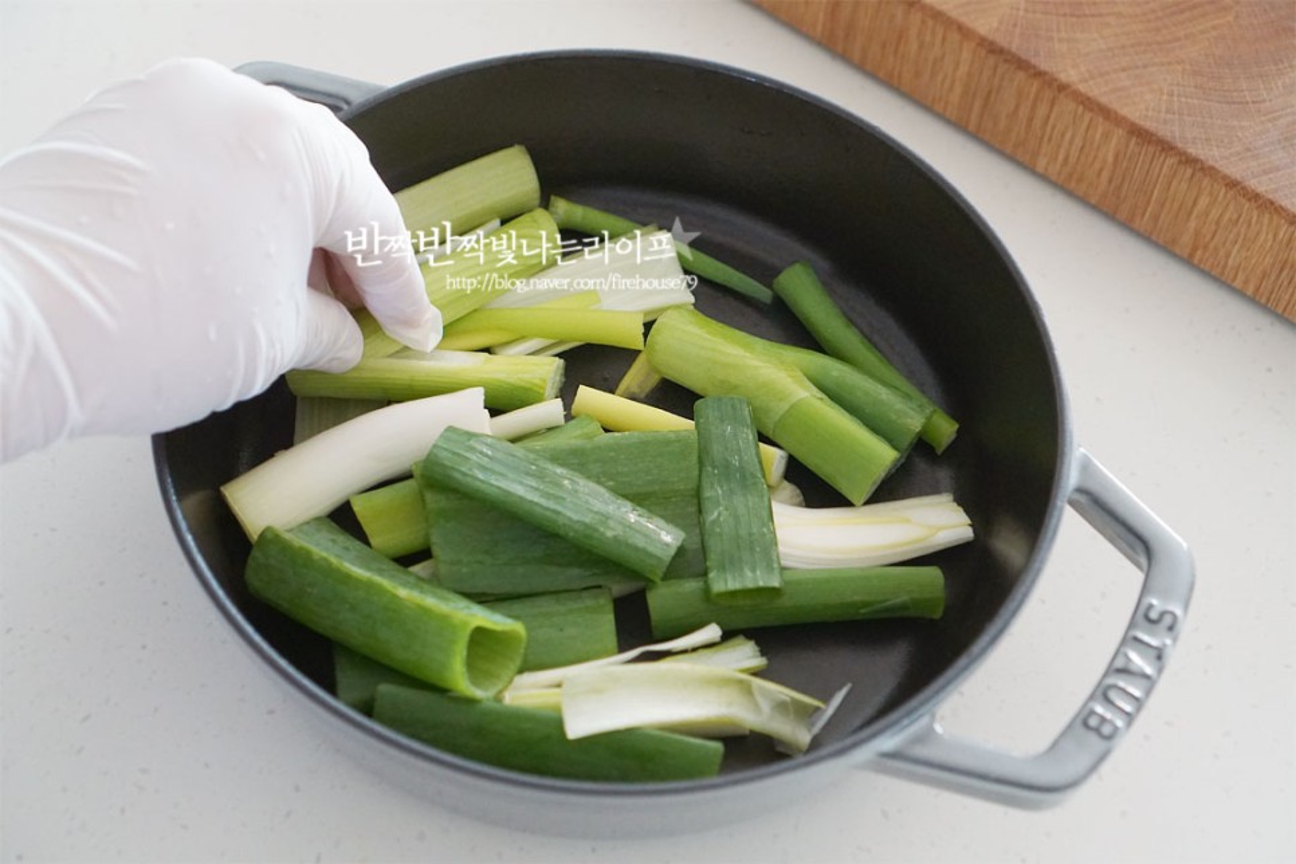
- camera-to-staub lettering near <1131, 671> distance (mm): 482
- distance between the green onion piece near <542, 741> and the black cast iron pan near <880, 278> (mm): 233
- pixel <103, 30> distance to camera (mm): 719
- camera-to-gray pan handle near <1110, 691> distance (mm): 480
- depth to the black cast iron pan near <880, 278> (mm): 653
- range to the green onion piece near <542, 741> (mm): 500
- distance camera to pixel <61, 570> (mm): 569
